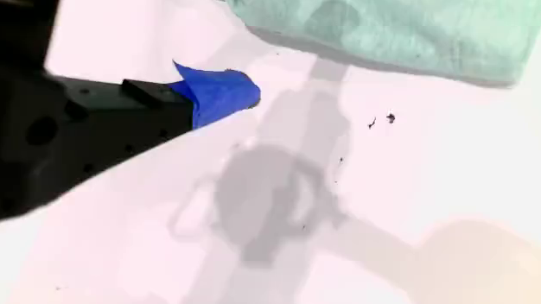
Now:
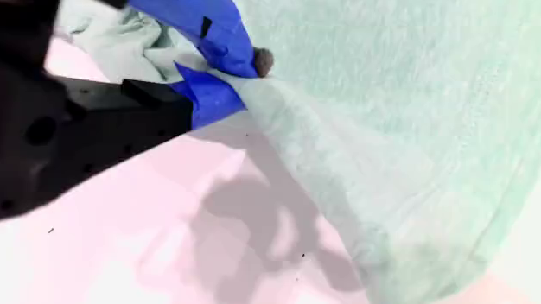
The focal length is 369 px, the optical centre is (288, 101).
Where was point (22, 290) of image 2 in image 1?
[70, 232]
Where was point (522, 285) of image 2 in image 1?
out of view
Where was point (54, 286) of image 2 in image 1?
[101, 225]
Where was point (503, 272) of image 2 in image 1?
out of view
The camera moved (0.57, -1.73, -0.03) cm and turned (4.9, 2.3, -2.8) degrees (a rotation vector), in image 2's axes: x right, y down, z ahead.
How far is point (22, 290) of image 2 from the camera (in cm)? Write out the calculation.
Same point in image 1: (70, 232)
Lens distortion: too large to triangulate
Depth by eye ≈ 19.8 cm
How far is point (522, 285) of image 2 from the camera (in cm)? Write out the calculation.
Same point in image 1: out of view, so can't triangulate
Depth by eye ≈ 9.3 cm
